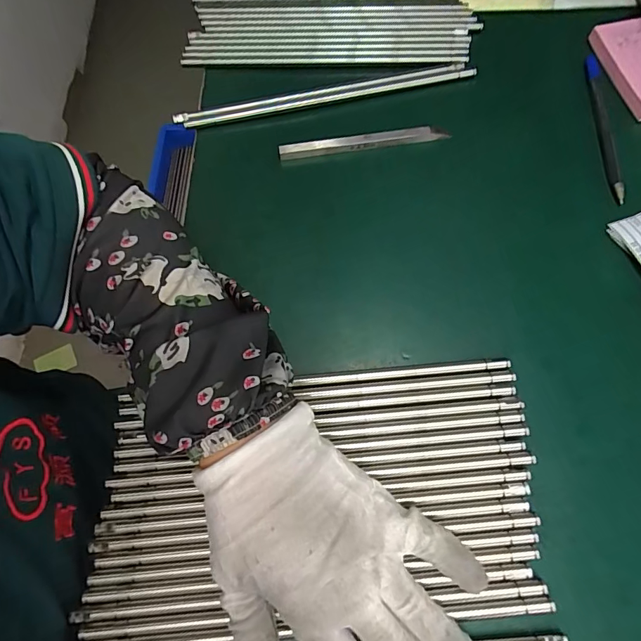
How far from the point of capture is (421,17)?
379 millimetres

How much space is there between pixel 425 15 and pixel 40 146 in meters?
0.339

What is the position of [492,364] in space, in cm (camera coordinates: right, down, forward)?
(10.9, 2.8, 26.8)

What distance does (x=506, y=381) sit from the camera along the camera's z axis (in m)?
0.264

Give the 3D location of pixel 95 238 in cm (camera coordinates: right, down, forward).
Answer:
(-12.1, -4.4, 22.7)

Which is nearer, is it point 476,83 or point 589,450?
point 589,450

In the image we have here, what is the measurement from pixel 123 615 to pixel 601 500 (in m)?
0.274

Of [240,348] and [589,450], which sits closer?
[240,348]

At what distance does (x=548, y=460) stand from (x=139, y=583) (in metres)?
0.241

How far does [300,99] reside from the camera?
347mm

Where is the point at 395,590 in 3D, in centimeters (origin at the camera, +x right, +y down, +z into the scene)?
(3.7, 13.4, 20.8)

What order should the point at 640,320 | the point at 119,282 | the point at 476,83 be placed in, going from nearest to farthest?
the point at 119,282 < the point at 640,320 < the point at 476,83

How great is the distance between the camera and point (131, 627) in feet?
0.725

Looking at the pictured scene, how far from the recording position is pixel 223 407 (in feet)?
0.640

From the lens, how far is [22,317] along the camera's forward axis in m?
0.215

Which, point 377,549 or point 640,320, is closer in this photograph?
point 377,549

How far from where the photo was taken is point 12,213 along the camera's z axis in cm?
20.1

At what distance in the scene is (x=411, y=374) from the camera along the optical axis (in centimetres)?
26.7

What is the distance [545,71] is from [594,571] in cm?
37.3

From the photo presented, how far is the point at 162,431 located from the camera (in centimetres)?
19.8

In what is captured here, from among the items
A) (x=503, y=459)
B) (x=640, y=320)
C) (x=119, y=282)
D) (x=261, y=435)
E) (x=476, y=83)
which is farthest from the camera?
(x=476, y=83)

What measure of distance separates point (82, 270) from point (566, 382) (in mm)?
297

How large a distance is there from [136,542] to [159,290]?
0.141 meters
